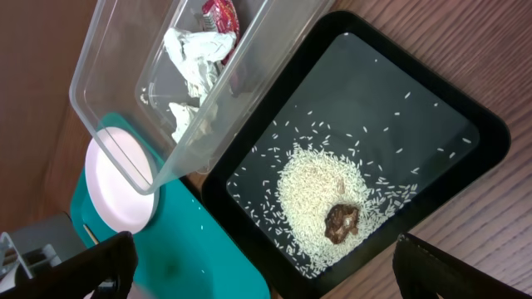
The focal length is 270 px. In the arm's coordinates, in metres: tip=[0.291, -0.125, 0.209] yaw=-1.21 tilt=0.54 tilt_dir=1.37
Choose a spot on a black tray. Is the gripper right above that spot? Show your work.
Black tray: at (485, 128)
Going straight down, the gripper lands at: (357, 155)
Error right in the image ≈ 0.104 m
Error up in the image ≈ 0.032 m
Image right, in the arm's axes = (cos(yaw), sin(yaw)) = (cos(-1.21), sin(-1.21)) = (0.353, -0.936)
Image up, in the arm's axes = (-sin(yaw), cos(yaw)) = (0.936, 0.353)
Move = error right × image right + error up × image up = 0.104 × (0.353, -0.936) + 0.032 × (0.936, 0.353) = (0.067, -0.086) m
Target = tip + move = (0.291, -0.125) + (0.067, -0.086) = (0.358, -0.211) m
Distance to move = √(0.067² + (-0.086)²) = 0.109 m
Lined up (within 0.02 m)? 0.109 ≥ 0.02, so no
